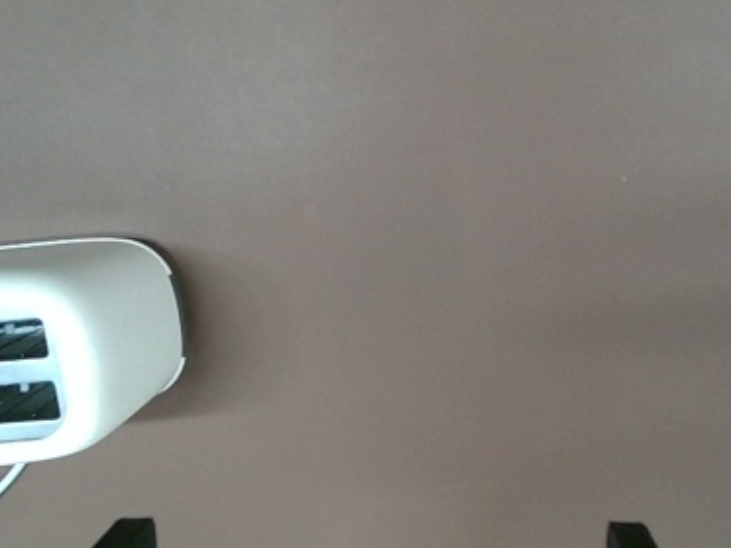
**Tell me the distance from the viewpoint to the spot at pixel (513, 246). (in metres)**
0.617 metres.

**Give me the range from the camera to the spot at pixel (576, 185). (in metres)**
0.603 metres.

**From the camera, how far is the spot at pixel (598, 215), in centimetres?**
60.5 centimetres.

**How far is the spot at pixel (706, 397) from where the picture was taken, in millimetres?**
621 millimetres.

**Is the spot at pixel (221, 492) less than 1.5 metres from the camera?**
Yes.

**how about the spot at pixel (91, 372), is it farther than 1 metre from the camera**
No.

